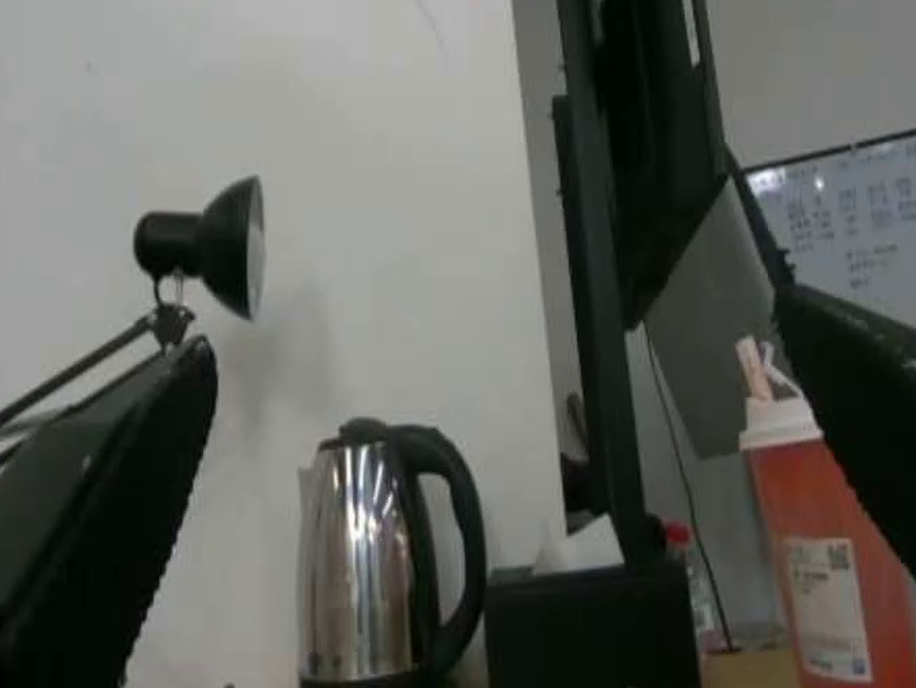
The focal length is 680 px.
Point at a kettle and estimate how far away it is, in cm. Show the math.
Position in the image: (378, 654)
Endpoints: (298, 579), (486, 579)
Apparent size = 486 - 298 = 188 px
Physical size: about 19.8 cm
Distance = focal length * physical size / apparent size = 680 * 19.8 / 188 = 71.6 cm
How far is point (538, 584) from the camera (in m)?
0.68
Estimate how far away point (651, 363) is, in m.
2.08
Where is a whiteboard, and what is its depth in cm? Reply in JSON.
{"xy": [880, 224], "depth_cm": 240.6}
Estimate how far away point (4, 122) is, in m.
0.93
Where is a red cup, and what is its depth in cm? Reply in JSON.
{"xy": [839, 573], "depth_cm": 38.3}
